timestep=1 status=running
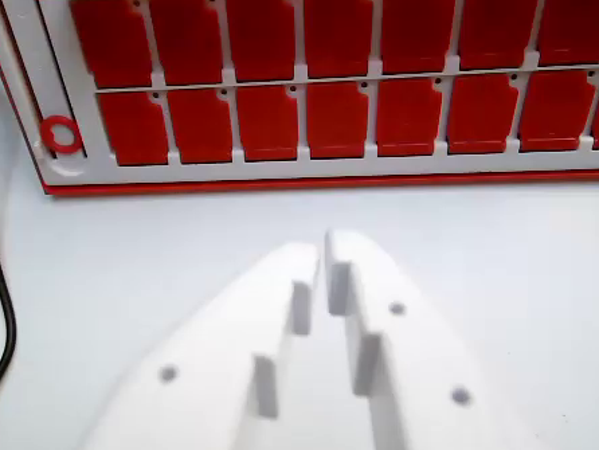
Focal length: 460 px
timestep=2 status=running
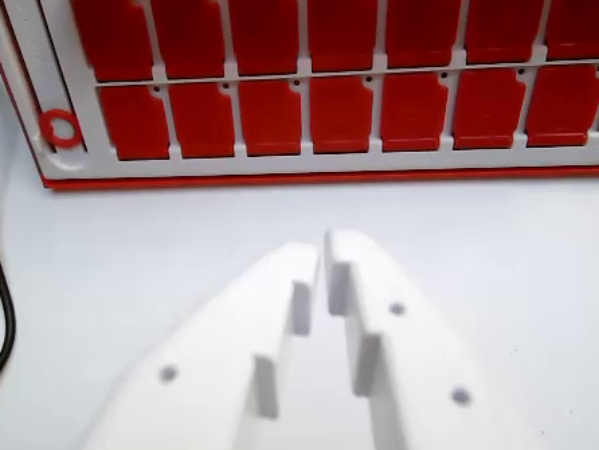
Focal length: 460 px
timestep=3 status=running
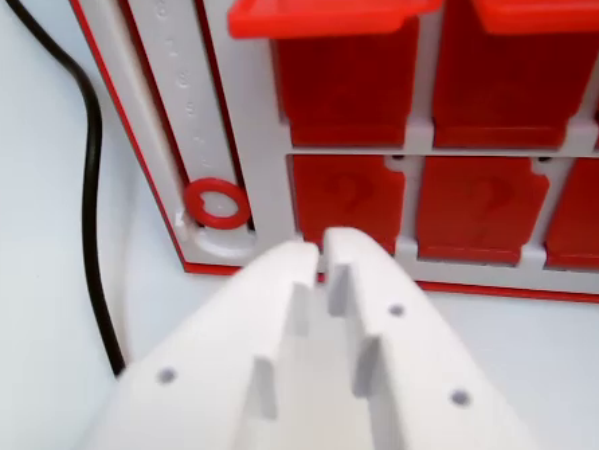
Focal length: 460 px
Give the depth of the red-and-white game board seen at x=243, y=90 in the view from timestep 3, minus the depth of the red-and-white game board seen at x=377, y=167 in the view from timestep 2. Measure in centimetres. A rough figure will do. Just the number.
-12

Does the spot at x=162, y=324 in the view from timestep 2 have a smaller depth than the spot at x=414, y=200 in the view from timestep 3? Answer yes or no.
No

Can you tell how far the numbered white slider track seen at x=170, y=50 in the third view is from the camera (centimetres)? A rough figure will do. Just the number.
10

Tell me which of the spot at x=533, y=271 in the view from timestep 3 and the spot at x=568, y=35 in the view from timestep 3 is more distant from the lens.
spot at x=533, y=271 in the view from timestep 3

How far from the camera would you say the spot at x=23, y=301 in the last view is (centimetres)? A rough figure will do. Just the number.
17

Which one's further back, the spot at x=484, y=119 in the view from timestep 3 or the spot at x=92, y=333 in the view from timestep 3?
spot at x=92, y=333 in the view from timestep 3

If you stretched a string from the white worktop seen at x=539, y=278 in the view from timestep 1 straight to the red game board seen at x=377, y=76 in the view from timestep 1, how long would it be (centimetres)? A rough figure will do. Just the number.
12

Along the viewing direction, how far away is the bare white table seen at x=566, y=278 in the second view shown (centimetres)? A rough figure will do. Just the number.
22

